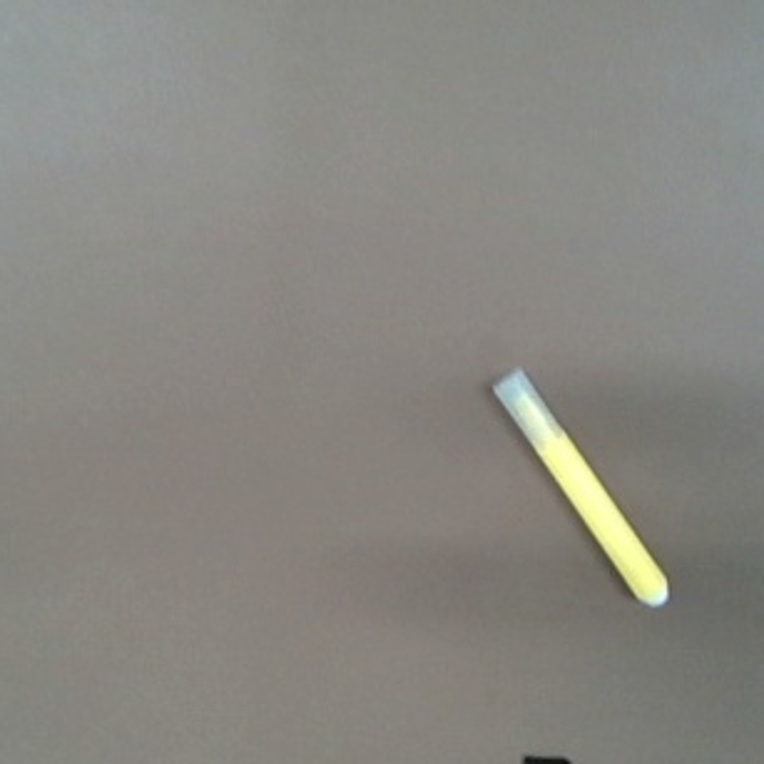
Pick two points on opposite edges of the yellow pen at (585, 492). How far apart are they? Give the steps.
Real size ≈ 13.4 cm
Opposite edges: (505, 377), (661, 603)
Apparent size = sqrt((661 - 505)^2 + (603 - 377)^2) = 275 px
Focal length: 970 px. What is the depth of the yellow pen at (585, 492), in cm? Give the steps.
Depth = focal length * real size / apparent size = 970 * 13.4 / 275 = 47.3 cm
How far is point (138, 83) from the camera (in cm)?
41.3
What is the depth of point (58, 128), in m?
0.418
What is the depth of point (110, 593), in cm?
46.8
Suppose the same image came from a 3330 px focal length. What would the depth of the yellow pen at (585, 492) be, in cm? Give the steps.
Depth = focal length * real size / apparent size = 3330 * 13.4 / 275 = 162.3 cm
